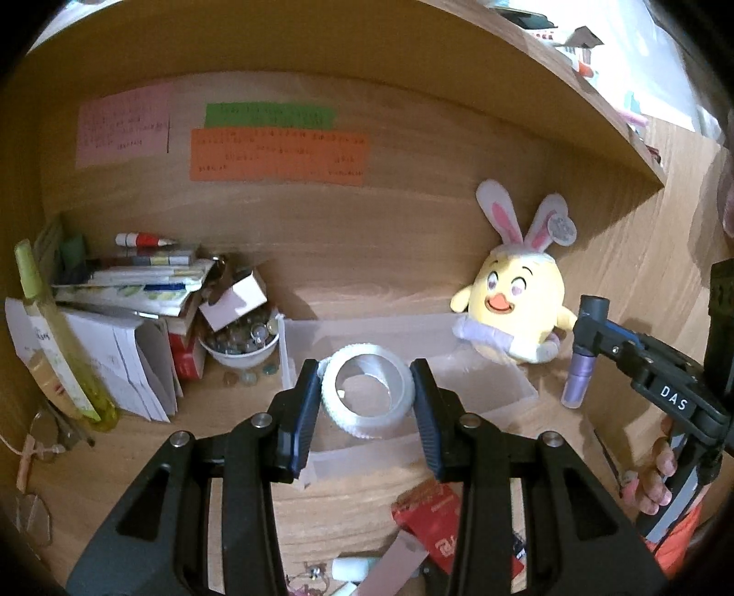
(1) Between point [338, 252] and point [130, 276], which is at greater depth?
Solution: Point [338, 252].
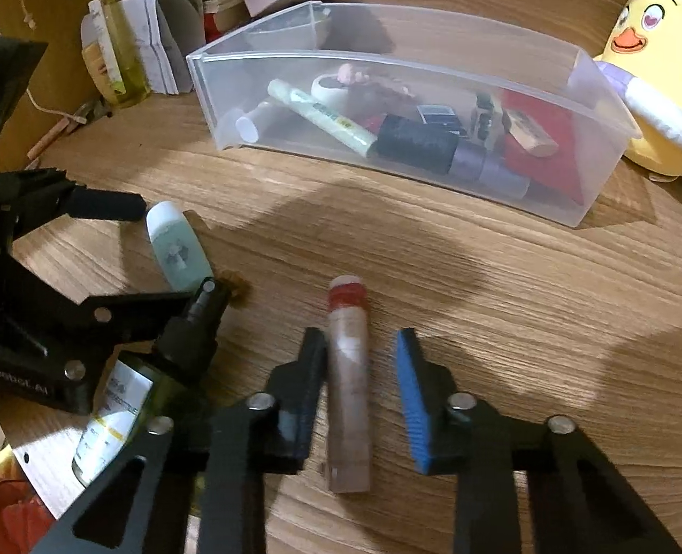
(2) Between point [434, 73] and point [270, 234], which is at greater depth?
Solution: Point [270, 234].
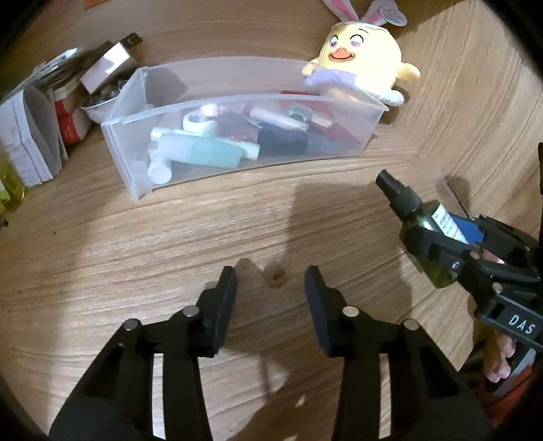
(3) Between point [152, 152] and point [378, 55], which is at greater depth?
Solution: Point [378, 55].
